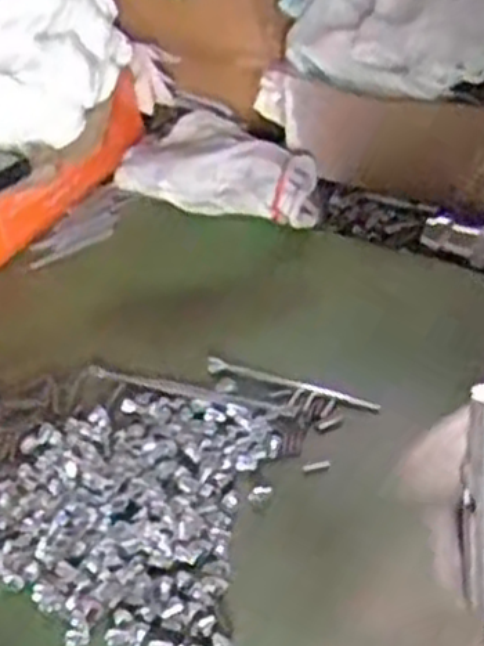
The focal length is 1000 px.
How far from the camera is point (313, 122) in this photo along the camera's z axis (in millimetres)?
581

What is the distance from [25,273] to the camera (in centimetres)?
55.9

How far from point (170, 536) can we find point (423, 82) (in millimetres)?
281

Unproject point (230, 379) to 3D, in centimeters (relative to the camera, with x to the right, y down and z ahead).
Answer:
(-0.5, 2.8, 48.7)

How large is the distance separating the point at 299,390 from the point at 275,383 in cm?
1.3

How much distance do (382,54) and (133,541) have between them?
29.4cm

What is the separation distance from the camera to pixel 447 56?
542 millimetres

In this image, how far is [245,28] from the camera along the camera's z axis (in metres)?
0.593

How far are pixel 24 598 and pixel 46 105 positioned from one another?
0.922 ft

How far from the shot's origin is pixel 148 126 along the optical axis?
661mm

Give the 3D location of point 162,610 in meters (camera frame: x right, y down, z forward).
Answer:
(-0.032, 0.114, 0.388)

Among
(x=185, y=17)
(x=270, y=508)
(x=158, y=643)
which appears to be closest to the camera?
(x=158, y=643)

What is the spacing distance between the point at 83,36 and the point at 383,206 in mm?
186

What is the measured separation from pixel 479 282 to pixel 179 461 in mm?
194

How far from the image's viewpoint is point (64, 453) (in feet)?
1.498

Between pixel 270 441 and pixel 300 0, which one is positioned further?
pixel 300 0

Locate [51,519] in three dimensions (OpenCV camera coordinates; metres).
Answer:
(-0.082, 0.085, 0.427)

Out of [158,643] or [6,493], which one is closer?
[158,643]

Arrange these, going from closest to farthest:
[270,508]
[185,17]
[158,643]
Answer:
[158,643]
[270,508]
[185,17]

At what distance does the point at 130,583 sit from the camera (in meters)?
0.400

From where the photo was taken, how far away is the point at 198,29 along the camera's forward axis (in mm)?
595

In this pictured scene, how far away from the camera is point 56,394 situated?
480mm

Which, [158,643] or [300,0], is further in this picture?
[300,0]
